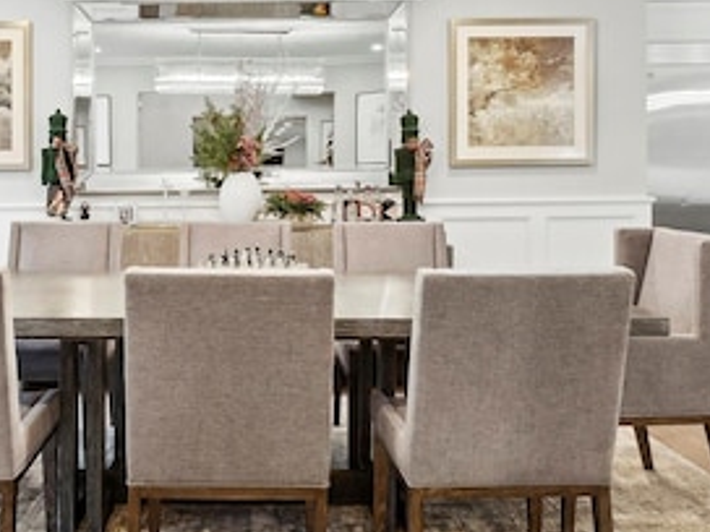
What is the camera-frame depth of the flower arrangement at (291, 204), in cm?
493.6
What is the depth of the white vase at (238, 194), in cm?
403.9
